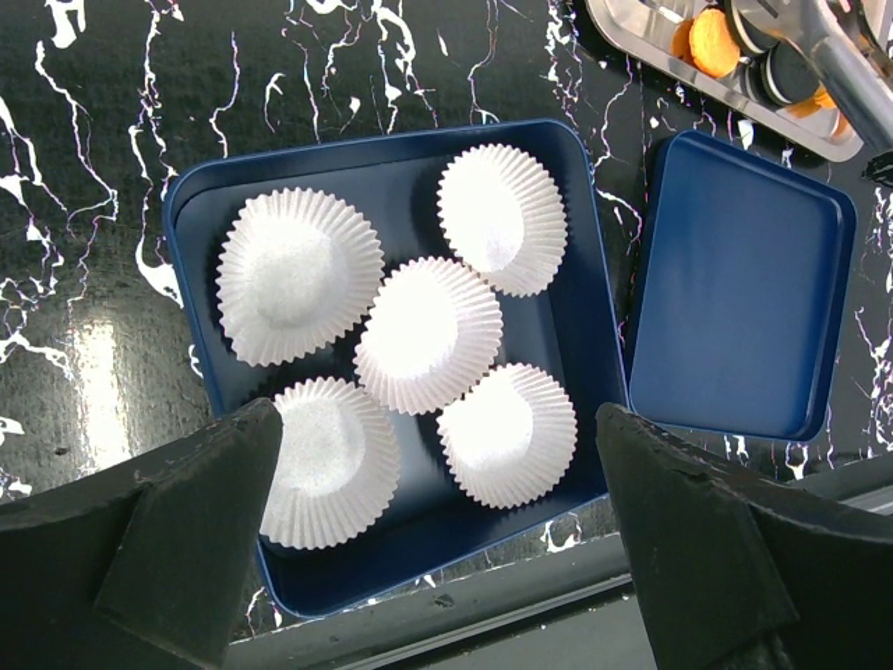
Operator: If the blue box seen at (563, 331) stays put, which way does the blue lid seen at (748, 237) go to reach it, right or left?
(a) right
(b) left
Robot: b
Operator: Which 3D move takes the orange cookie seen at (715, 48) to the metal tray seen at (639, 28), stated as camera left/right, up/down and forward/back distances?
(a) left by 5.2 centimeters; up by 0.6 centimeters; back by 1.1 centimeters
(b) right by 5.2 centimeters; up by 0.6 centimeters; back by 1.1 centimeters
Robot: a
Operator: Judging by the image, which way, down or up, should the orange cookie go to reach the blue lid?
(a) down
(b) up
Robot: a
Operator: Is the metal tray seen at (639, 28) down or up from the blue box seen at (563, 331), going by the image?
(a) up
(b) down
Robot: a
